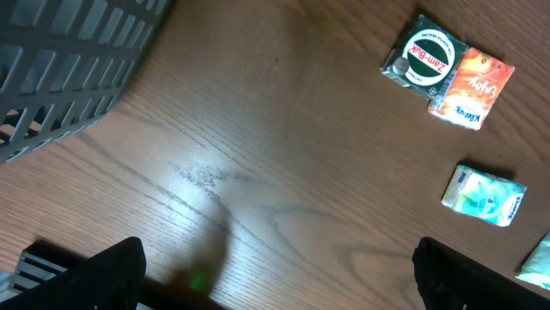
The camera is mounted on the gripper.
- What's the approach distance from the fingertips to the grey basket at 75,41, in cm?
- 10.8 cm
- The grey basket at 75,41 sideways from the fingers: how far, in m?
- 0.121 m to the left
